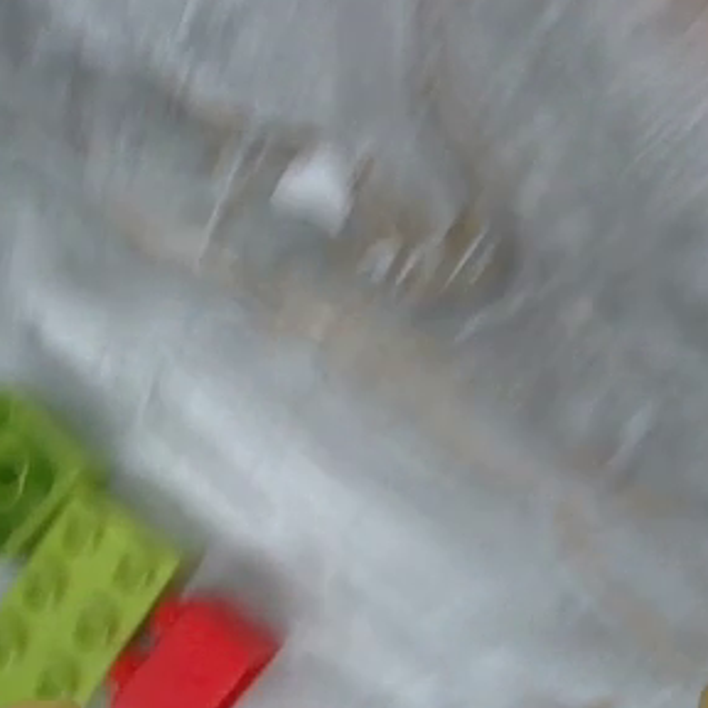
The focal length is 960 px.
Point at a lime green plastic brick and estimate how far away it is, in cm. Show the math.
Location: (99, 571)
Endpoints: (5, 593), (108, 663)
Span in pixels = √((108 − 5)² + (663 − 593)²) = 125 px
Real span ≈ 3.1 cm
Distance = focal length × real span ÷ span in pixels = 960 × 3.1 ÷ 125 = 23.8 cm
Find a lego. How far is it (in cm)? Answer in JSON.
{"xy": [170, 689], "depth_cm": 21.0}
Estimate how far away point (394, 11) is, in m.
0.266
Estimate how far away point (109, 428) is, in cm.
25.4
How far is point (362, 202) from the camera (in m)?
0.257
